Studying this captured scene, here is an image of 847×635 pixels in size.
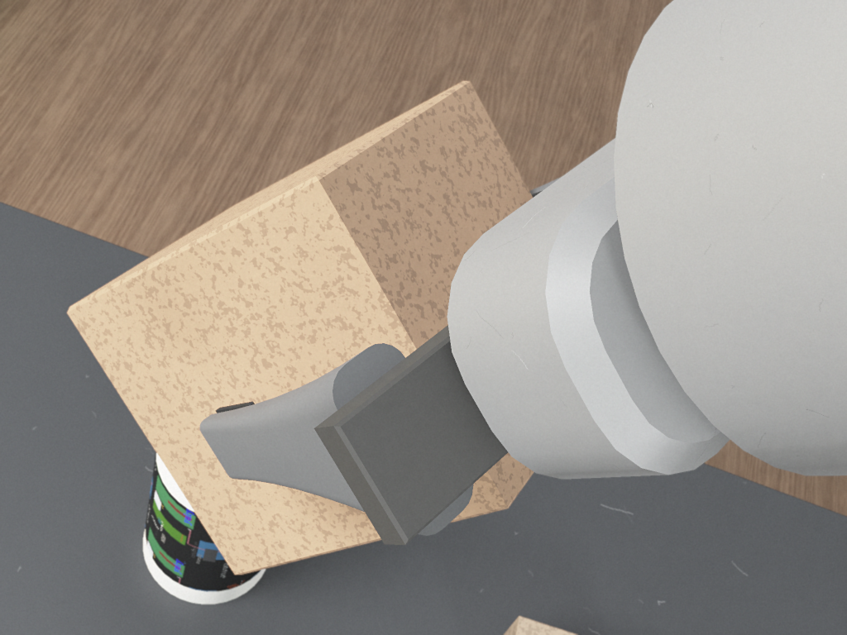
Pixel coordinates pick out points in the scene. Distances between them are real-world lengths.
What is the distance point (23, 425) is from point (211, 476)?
14.62 inches

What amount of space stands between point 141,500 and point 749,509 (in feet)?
1.099

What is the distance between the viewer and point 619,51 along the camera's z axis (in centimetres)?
221.3

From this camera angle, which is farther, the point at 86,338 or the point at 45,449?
the point at 45,449

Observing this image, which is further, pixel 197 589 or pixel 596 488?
pixel 596 488

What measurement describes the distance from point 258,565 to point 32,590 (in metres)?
0.327

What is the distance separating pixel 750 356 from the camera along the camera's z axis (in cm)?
12.6

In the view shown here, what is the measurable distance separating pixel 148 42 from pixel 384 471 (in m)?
1.880

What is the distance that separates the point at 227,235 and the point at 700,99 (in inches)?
4.27

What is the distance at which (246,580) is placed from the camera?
1.788ft

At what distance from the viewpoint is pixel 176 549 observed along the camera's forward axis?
1.685 feet

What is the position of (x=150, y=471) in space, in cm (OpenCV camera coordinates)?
(-13.6, 7.7, 58.4)

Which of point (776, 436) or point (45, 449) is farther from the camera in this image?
point (45, 449)

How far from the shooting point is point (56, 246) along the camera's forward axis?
2.126 ft

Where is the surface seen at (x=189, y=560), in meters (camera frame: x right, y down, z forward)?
(-0.103, 0.107, 0.516)

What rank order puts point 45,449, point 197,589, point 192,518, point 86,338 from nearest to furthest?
point 86,338, point 192,518, point 197,589, point 45,449

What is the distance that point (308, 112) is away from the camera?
191.1cm

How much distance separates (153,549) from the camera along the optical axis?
535mm

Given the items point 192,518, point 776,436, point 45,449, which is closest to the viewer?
point 776,436

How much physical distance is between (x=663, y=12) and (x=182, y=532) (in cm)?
40.0

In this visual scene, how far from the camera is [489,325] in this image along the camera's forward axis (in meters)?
0.145

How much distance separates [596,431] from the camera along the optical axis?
0.453ft

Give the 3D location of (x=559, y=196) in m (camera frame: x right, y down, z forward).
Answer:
(0.018, -0.016, 0.152)
